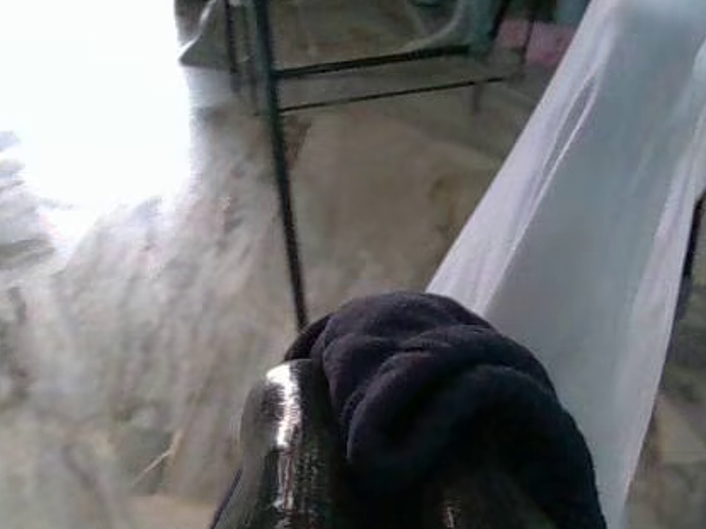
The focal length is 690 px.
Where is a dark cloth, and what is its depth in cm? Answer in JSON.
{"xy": [419, 369], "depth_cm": 6.8}
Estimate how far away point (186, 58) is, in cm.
134.8
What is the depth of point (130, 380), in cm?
91.9
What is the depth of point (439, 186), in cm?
113.2
